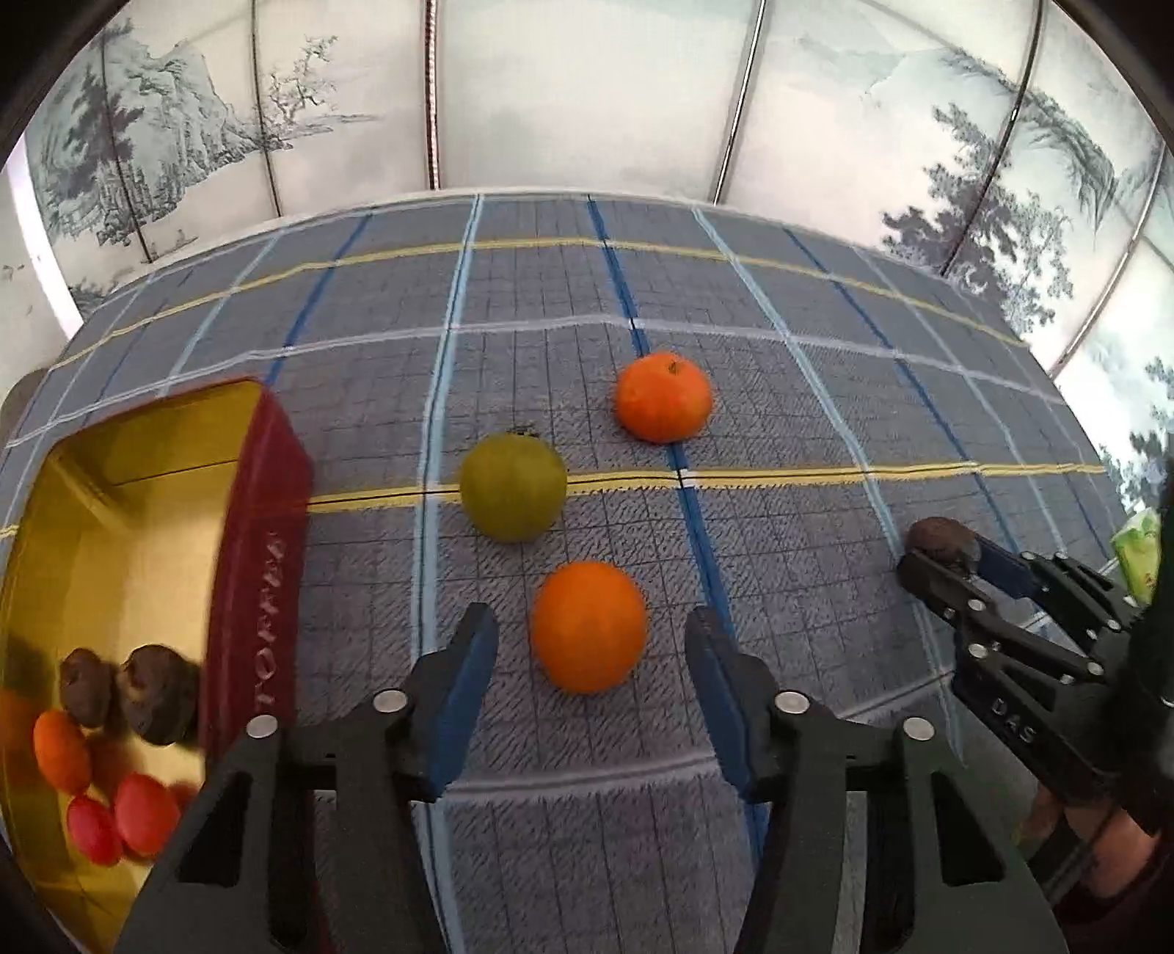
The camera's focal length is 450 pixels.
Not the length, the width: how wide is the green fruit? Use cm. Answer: 4
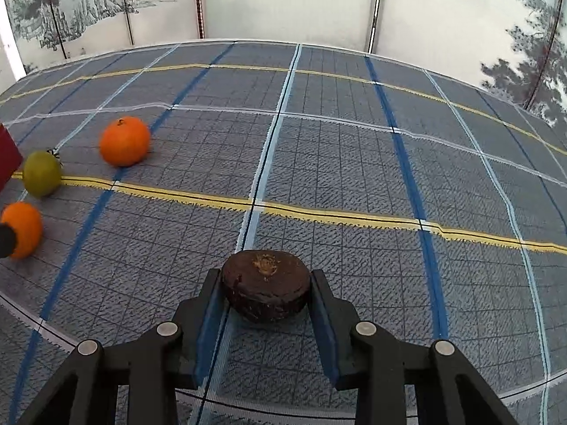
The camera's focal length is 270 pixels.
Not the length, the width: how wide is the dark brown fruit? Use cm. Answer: 3
